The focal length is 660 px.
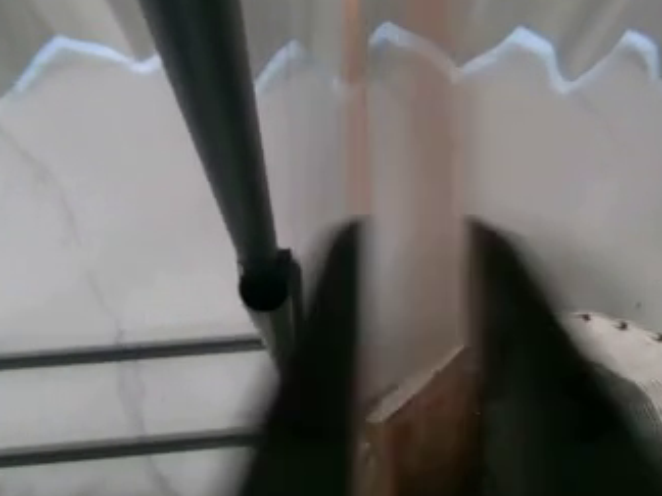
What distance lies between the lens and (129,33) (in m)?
1.069

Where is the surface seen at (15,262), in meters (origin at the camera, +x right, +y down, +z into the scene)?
(-0.504, 0.023, 1.074)

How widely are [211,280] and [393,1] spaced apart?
0.542 m

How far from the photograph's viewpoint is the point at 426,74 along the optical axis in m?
1.177

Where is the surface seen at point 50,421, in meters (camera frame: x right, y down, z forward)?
(-0.426, 0.264, 1.013)

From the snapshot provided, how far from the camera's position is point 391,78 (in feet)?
3.869

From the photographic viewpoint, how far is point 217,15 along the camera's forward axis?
0.117 m

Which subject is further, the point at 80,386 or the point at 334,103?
the point at 334,103

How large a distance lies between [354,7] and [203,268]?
0.470m

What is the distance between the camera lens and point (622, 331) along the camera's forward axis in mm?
627

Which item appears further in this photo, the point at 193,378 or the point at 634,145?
the point at 634,145

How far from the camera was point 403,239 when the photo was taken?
1111 mm

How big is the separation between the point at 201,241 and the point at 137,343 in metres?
0.191

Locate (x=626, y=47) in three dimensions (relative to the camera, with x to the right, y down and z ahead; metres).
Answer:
(0.554, -0.376, 1.214)

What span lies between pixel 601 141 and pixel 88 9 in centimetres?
88.9

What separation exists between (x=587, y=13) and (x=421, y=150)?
13.85 inches

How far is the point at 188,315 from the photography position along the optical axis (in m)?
1.064

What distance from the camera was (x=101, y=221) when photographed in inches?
43.20

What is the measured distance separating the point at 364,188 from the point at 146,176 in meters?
0.367

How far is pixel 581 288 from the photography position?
1.098 m
